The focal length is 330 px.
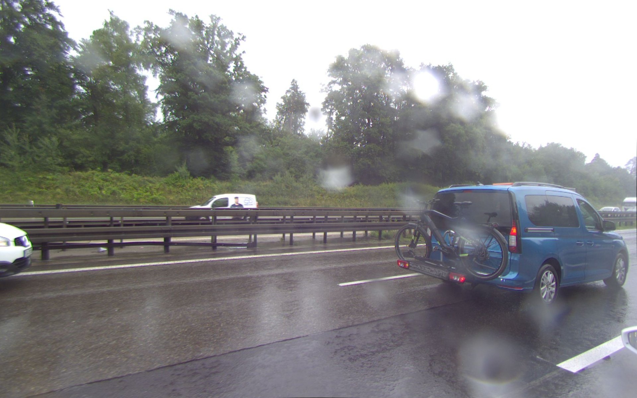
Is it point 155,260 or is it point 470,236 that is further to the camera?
point 155,260

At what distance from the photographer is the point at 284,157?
5324 cm

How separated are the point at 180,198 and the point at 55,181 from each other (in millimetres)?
10244

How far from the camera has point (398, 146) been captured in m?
57.4

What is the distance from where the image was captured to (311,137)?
182 feet

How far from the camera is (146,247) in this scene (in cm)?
963

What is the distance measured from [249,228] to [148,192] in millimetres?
26623

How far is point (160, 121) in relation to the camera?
4716cm

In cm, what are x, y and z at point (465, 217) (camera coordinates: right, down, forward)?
(192, 20, 433)

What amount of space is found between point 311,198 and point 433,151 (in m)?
29.5

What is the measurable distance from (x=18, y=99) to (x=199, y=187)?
872 inches

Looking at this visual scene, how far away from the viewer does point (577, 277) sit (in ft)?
17.6

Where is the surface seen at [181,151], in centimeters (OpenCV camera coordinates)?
(-1935, -663, 4551)

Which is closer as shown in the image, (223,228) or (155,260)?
(155,260)

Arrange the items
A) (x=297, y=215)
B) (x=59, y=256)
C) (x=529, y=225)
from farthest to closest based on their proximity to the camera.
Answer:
(x=297, y=215) → (x=59, y=256) → (x=529, y=225)

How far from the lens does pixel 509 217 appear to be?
13.8 ft

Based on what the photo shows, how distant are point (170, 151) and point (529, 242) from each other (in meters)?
52.4

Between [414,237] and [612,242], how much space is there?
402 centimetres

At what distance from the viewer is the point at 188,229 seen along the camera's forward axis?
918 centimetres

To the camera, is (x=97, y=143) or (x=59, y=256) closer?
(x=59, y=256)

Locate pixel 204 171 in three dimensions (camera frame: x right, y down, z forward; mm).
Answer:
(-15544, -3876, 43736)

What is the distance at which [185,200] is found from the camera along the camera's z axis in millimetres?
33352

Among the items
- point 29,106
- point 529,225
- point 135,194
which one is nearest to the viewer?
point 529,225
